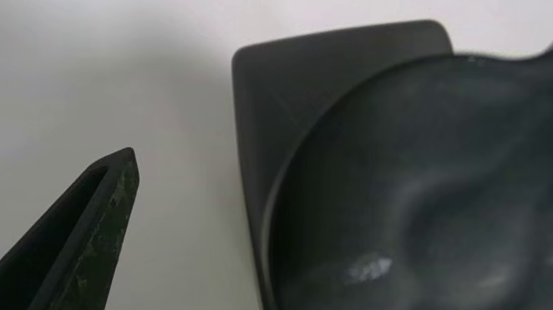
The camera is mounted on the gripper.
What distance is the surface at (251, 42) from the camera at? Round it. 19 cm
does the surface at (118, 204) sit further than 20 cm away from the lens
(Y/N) N
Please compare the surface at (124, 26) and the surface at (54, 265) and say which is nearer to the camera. the surface at (54, 265)
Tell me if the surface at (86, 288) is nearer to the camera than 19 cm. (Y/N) Y
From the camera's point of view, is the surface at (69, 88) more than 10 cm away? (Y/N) Y
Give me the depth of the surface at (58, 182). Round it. 18 cm
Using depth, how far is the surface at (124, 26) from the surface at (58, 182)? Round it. 6 cm
